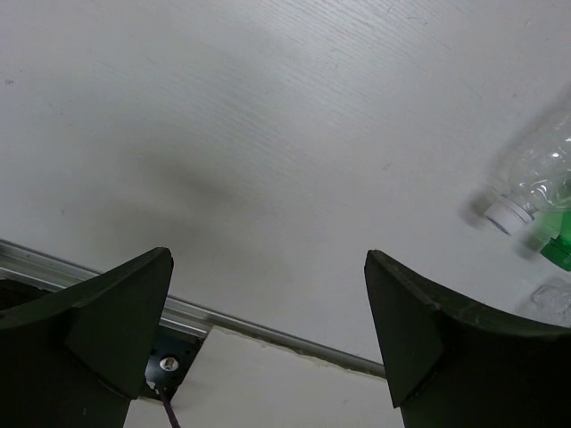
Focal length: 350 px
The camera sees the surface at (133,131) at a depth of 27.4 centimetres.
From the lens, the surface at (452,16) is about 26.2 centimetres away.
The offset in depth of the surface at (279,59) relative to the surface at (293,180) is -4.1 centimetres.
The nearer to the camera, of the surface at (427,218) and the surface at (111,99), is the surface at (111,99).
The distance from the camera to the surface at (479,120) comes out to 29.9 centimetres.
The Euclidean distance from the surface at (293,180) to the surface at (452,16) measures 17.4 centimetres.
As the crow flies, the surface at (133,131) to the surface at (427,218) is 27.3 centimetres.
